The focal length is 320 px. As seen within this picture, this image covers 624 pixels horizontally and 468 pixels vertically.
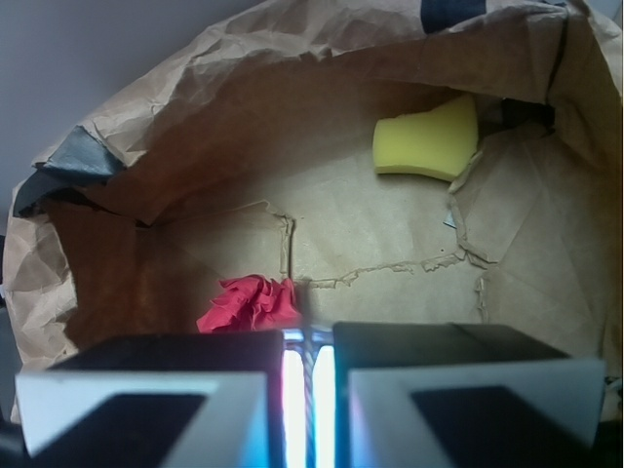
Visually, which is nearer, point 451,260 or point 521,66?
point 521,66

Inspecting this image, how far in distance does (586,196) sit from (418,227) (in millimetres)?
90

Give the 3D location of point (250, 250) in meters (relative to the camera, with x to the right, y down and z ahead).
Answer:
(-0.030, 0.007, 0.208)

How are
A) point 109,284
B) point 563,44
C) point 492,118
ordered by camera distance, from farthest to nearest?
point 492,118
point 109,284
point 563,44

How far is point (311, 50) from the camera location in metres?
0.126

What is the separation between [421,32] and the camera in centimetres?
10.2

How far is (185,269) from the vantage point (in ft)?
0.703

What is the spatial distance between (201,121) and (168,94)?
0.037 metres

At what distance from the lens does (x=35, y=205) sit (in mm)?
101

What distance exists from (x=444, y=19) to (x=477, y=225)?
4.81 inches

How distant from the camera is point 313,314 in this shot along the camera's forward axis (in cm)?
19.5

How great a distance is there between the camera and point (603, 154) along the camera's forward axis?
0.136 meters

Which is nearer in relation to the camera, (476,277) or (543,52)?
(543,52)

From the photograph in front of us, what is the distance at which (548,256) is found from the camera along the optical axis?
17.0 cm

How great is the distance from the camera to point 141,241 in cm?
21.1

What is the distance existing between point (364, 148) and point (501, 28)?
11.2 cm

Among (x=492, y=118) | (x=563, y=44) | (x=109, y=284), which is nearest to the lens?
(x=563, y=44)

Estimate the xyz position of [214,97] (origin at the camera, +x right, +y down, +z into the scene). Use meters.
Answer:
(-0.035, -0.059, 0.134)

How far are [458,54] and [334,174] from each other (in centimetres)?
10.2

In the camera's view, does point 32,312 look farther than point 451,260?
No

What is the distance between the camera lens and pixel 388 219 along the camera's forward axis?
0.196 meters

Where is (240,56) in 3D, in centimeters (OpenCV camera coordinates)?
(-2.2, -7.2, 12.4)

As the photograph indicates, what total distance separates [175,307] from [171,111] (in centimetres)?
13.5
